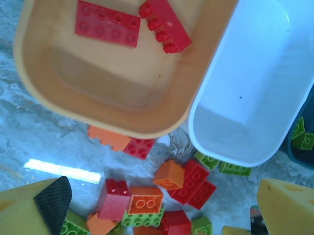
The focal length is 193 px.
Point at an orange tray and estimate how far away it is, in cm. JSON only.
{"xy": [29, 73], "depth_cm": 15.3}
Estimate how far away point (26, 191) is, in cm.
7.5
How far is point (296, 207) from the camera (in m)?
0.066
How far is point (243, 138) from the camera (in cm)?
30.7
